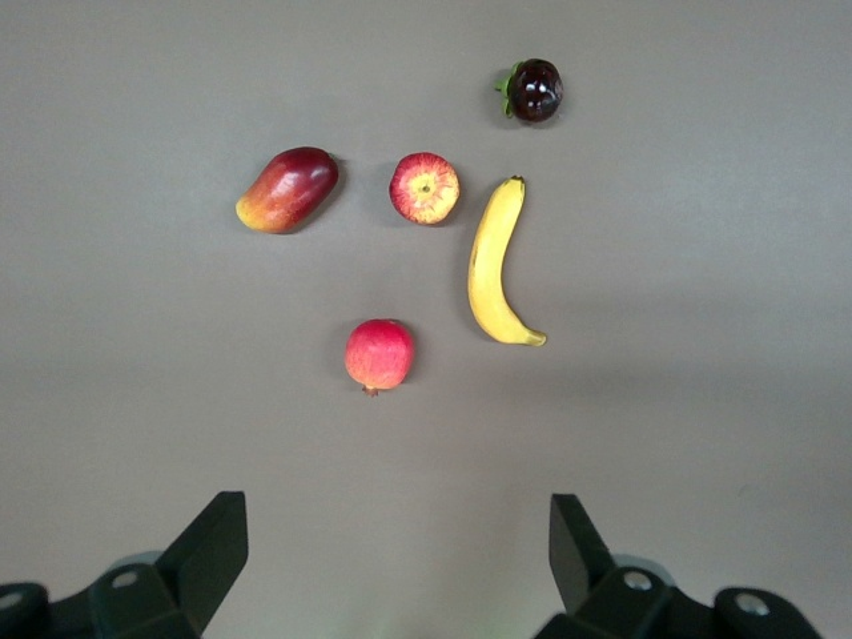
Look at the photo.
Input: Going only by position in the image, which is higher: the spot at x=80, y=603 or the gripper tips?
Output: The gripper tips are higher in the image.
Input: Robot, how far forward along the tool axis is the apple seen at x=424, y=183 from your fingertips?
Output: That'd be 38 centimetres.
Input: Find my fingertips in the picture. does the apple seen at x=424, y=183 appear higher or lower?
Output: In the picture, the apple seen at x=424, y=183 appears higher than the fingertips.
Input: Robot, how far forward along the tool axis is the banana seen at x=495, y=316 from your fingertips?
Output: That'd be 42 centimetres.
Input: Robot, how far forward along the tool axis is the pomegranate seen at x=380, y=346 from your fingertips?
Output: That'd be 39 centimetres.
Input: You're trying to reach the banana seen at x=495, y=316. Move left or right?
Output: Confirmed: right.
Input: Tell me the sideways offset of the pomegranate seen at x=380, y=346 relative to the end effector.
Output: 4 centimetres left, roughly.
